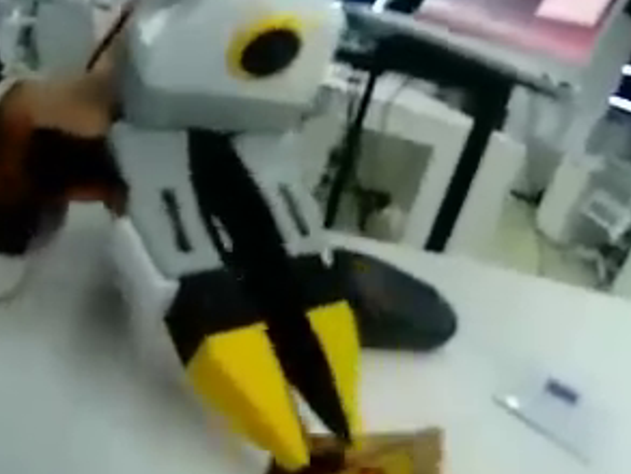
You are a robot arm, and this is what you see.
The depth of the spot at (173, 123) is 0.164 m.
From the lens, the spot at (457, 309) is about 0.303 m away.
Of the two, the spot at (268, 29) and the spot at (578, 311), the farther is the spot at (578, 311).
Of the spot at (173, 431) and the spot at (442, 380), the camera is farther from the spot at (442, 380).
